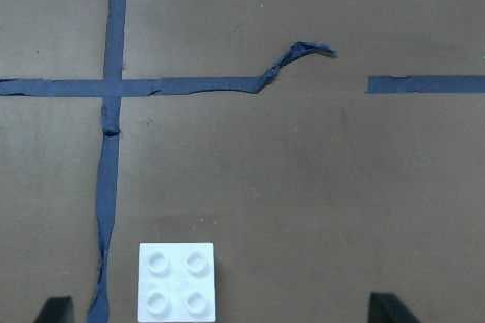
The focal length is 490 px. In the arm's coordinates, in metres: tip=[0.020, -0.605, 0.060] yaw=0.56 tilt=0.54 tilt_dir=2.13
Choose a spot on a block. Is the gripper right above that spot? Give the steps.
Block: at (176, 272)
Spot straight below the gripper: (213, 315)
Offset right in the picture ≈ -0.014 m
Offset up in the picture ≈ 0.017 m
Picture right, in the arm's axes = (cos(yaw), sin(yaw)) = (cos(0.56), sin(0.56)) = (0.847, 0.531)
Picture up, in the arm's axes = (-sin(yaw), cos(yaw)) = (-0.531, 0.847)
Move = offset right × picture right + offset up × picture up = -0.014 × (0.847, 0.531) + 0.017 × (-0.531, 0.847) = (-0.021, 0.007) m
New position = tip + move = (0.020, -0.605) + (-0.021, 0.007) = (-0.001, -0.598) m
Distance to move = √((-0.021)² + 0.007²) = 0.022 m
Lined up (within 0.02 m)? 0.022 ≥ 0.02, so no
